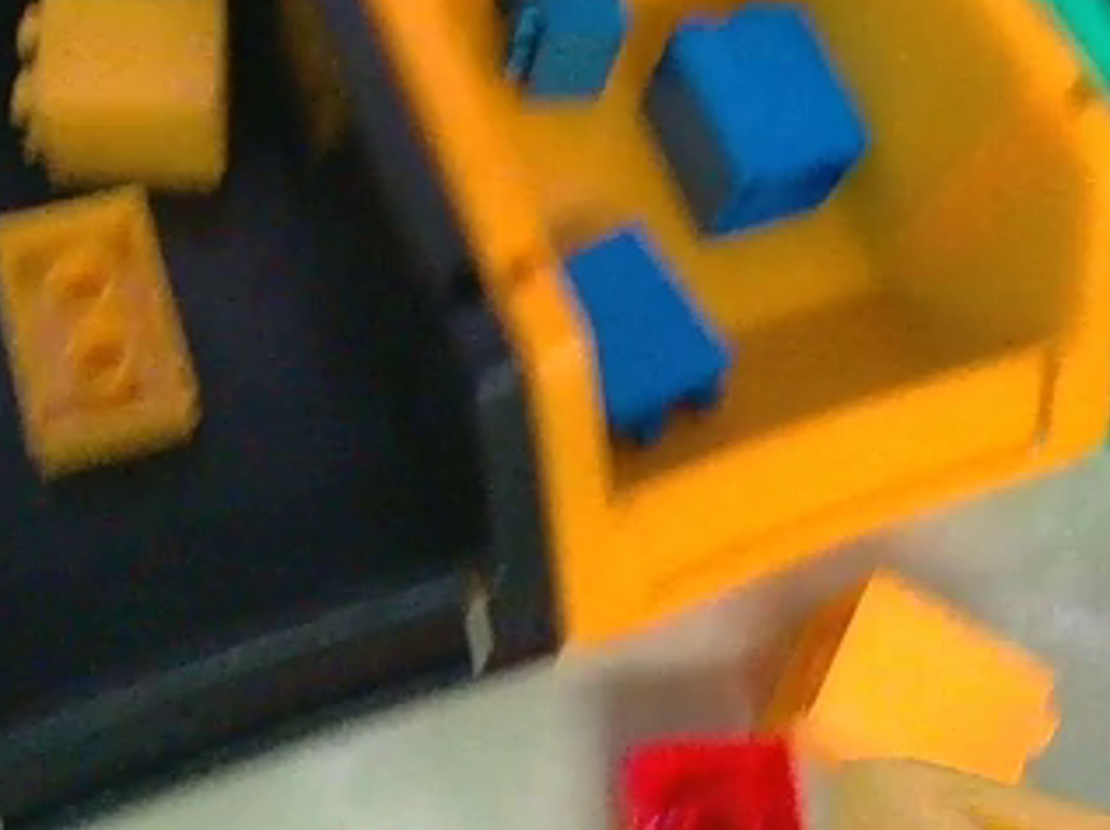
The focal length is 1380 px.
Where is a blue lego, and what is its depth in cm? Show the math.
Location: (751, 117)
Endpoints: (706, 19), (798, 212)
Apparent size = sqrt((798 - 706)**2 + (212 - 19)**2) = 214 px
Physical size ~ 4.8 cm
Distance = focal length * physical size / apparent size = 1380 * 4.8 / 214 = 31.0 cm
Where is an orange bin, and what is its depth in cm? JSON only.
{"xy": [922, 327], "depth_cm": 30.9}
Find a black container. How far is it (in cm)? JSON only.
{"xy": [138, 625], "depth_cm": 27.4}
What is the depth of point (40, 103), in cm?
28.4
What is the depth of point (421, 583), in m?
0.239
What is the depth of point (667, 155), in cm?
32.1
